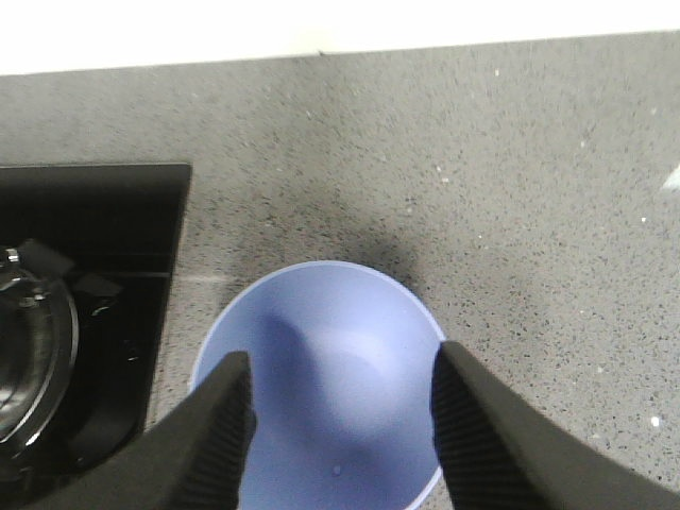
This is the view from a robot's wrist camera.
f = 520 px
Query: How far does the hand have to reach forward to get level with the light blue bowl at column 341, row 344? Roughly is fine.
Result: Approximately 0.21 m.
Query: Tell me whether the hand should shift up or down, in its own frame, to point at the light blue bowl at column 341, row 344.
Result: Down.
